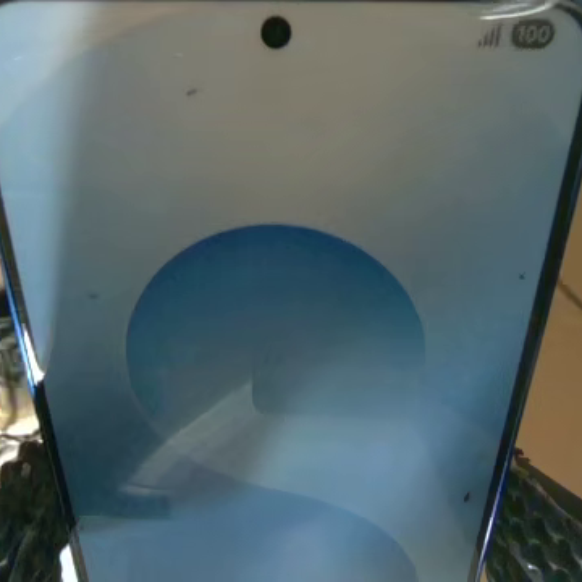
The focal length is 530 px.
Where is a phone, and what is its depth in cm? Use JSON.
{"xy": [280, 170], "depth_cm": 6.5}
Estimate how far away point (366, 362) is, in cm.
7.6
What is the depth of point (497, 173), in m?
0.064
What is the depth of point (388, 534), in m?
0.090
